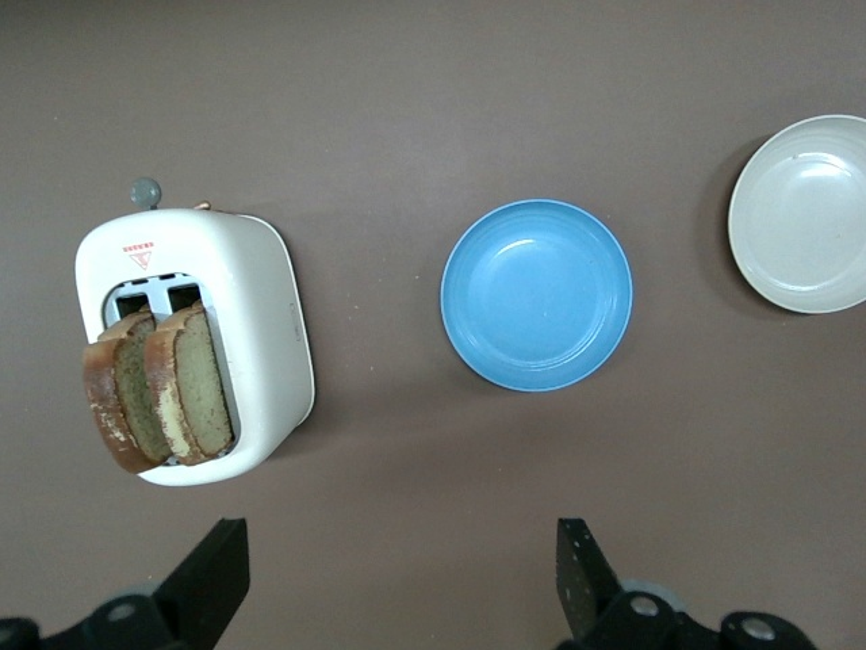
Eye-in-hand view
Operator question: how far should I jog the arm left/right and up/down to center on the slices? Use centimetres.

Left 16.9 centimetres, then up 1.2 centimetres.

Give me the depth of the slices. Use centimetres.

33.9 centimetres.

